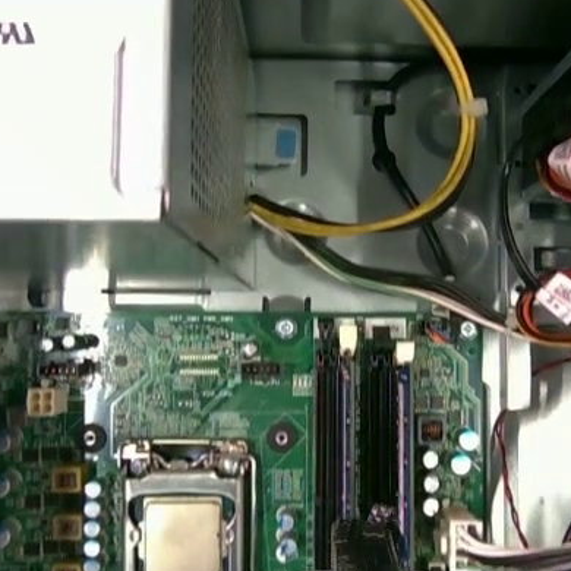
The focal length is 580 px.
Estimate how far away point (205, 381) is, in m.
0.23
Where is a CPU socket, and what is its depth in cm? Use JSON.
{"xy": [189, 492], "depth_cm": 22.3}
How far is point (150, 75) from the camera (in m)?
0.09
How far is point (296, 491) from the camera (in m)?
0.23
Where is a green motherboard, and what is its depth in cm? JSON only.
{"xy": [43, 448], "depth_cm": 22.6}
